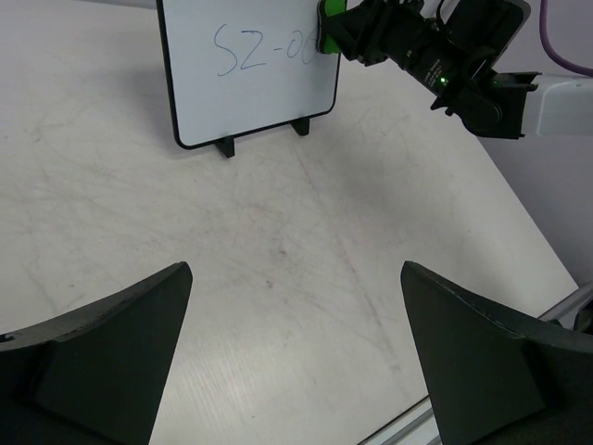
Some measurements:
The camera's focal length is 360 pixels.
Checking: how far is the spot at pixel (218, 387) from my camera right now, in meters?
Approx. 0.375 meters.
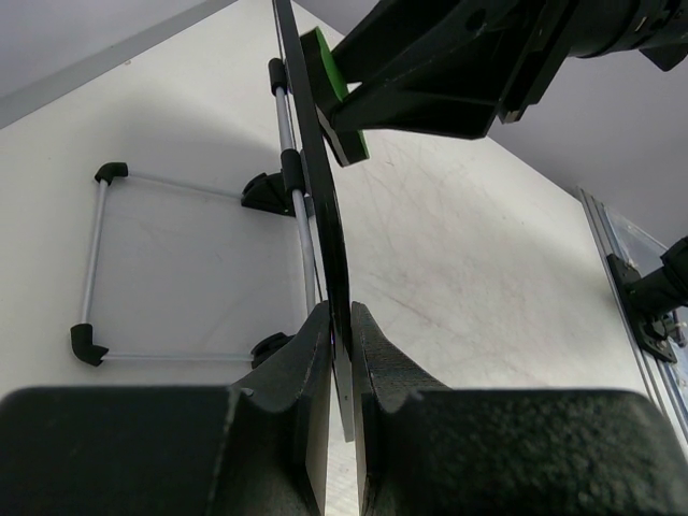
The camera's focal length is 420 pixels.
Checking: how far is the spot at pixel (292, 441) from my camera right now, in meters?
Approx. 0.049 meters.
